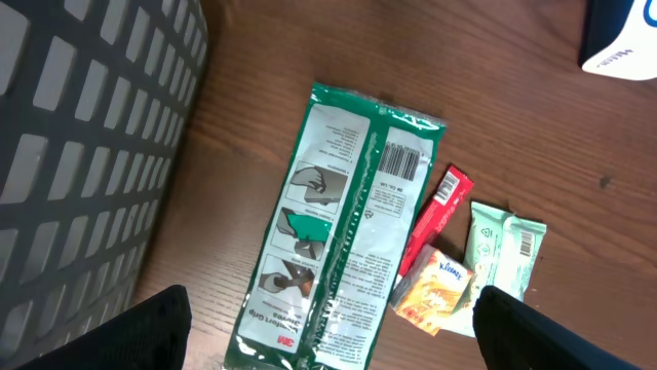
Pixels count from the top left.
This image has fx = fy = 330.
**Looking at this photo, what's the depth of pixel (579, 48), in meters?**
about 0.366 meters

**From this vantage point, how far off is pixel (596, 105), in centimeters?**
about 36.7 centimeters

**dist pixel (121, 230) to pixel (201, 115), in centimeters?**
about 14.9 centimeters

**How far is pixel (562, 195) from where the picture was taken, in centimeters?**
about 36.3 centimeters

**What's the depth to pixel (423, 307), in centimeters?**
about 31.6 centimeters

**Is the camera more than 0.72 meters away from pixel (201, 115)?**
no

